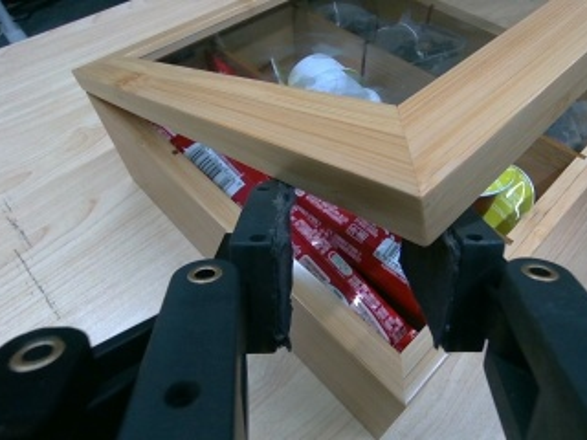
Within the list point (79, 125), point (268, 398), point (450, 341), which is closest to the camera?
point (450, 341)

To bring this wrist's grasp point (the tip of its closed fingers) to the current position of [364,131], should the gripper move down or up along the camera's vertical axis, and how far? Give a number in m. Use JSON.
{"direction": "up", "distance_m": 0.023}

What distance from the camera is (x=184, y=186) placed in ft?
0.606

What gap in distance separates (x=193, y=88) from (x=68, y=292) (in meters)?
0.152

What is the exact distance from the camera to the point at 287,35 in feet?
0.938

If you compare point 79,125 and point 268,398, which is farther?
point 79,125

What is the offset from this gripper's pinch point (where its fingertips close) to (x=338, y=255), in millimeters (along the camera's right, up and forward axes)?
(3, -14, 70)

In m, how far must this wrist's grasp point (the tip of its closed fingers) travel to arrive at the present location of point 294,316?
0.068

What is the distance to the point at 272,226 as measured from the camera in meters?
0.083

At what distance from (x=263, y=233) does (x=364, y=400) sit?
109 mm

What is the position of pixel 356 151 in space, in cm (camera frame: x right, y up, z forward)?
(1.4, 1.5, 8.6)

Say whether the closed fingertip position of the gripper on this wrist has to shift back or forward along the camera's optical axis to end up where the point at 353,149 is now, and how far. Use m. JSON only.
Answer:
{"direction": "back", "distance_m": 0.023}

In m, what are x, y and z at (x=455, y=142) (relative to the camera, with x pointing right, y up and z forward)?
(0.034, 0.016, 0.081)

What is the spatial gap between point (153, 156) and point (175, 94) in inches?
1.84

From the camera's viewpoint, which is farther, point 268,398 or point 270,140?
point 268,398

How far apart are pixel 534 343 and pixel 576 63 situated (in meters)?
0.077

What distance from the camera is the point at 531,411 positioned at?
6.5cm

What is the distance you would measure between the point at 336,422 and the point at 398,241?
9.1cm

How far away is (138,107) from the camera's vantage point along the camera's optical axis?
7.28 inches

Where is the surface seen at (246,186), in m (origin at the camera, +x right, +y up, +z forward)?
(-0.022, 0.016, 0.189)

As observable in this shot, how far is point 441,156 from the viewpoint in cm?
7.8

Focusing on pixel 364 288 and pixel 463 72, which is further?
pixel 364 288

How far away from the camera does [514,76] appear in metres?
0.095

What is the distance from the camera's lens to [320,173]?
0.091 meters

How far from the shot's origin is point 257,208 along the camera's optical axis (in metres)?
0.092

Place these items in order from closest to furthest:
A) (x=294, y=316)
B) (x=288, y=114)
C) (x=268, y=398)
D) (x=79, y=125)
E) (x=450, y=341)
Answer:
(x=450, y=341) < (x=288, y=114) < (x=294, y=316) < (x=268, y=398) < (x=79, y=125)

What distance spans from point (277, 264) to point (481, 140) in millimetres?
49
